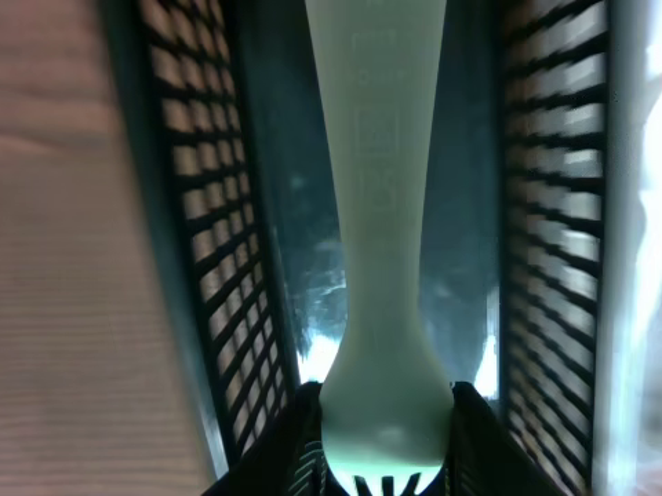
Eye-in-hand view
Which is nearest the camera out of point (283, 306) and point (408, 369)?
Closer: point (408, 369)
